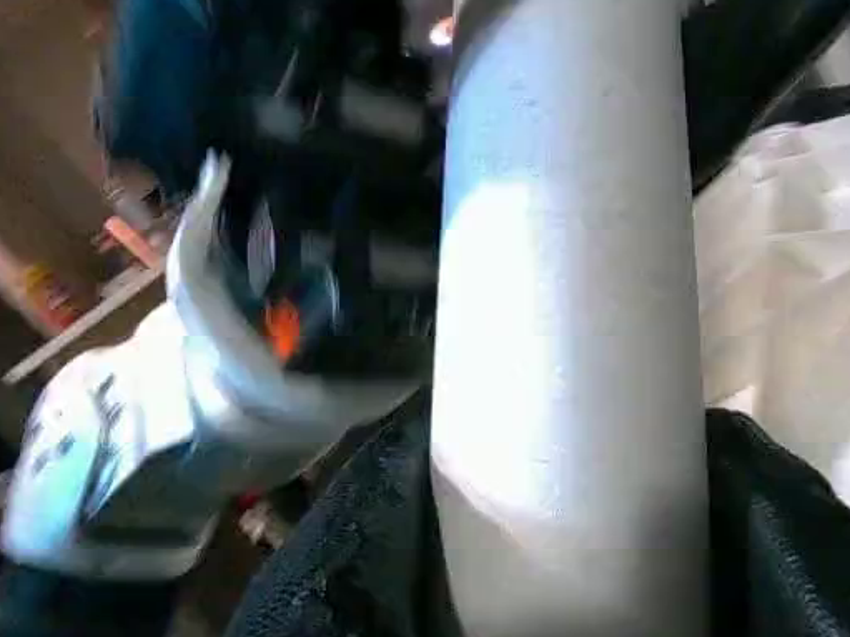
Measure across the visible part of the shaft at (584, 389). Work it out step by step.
True span ≈ 3.7 cm
Edges: (433, 397), (701, 384)
Span in pixels = sqrt((701 - 433)^2 + (397 - 384)^2) = 268 px
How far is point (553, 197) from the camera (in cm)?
8.8
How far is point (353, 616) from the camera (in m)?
0.065
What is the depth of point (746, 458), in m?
0.084
